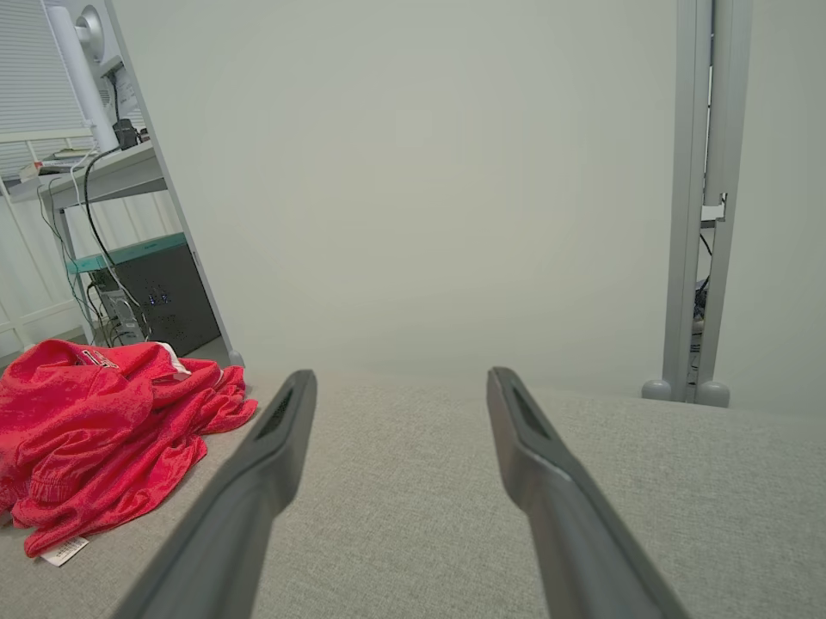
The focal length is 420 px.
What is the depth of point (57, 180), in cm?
124.2
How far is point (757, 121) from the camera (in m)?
0.464
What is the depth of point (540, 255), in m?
0.629
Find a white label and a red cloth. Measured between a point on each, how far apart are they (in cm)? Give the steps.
White label: pixel (61, 553), depth ≈ 32.0 cm
Red cloth: pixel (95, 419), depth ≈ 34.9 cm
Gap in the image plane ≈ 10.0 cm
Depth gap = 34.9 - 32.0 = 2.9 cm
Distance = √(gap in the image plane² + depth gap²) = √(10.0² + 2.9²) = 10.4 cm
